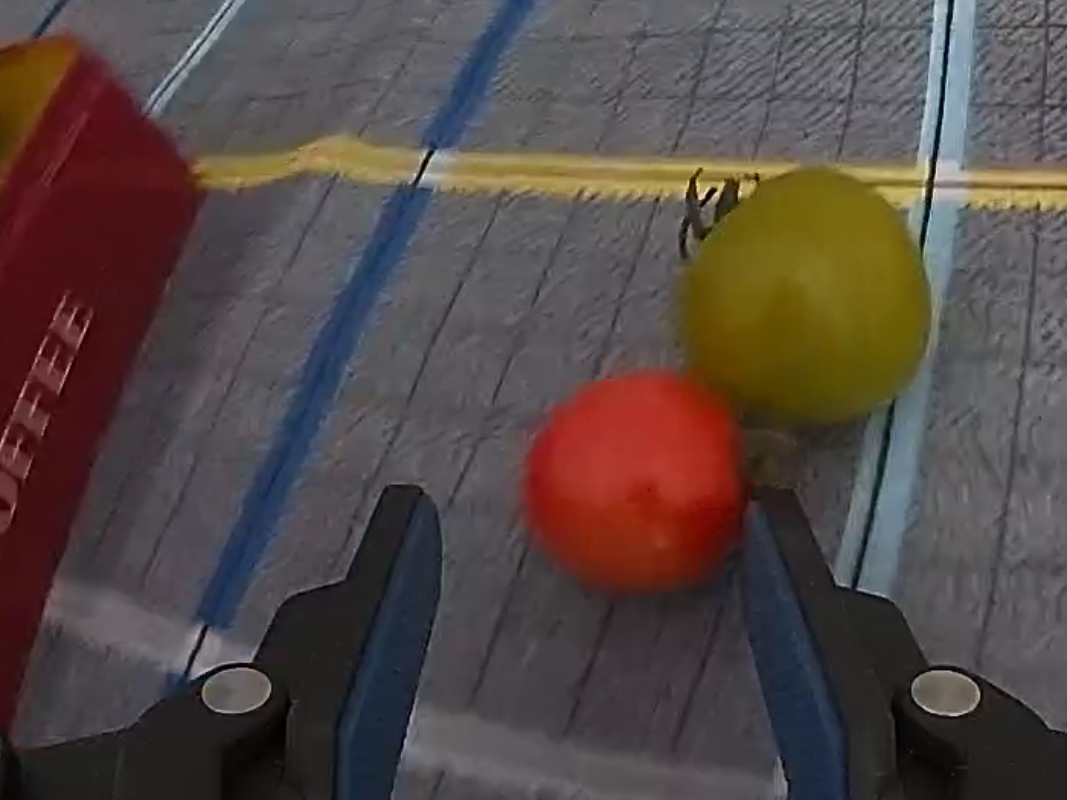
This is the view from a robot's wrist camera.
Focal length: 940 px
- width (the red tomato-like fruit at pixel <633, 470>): 3 centimetres
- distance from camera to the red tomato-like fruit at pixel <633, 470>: 12 centimetres
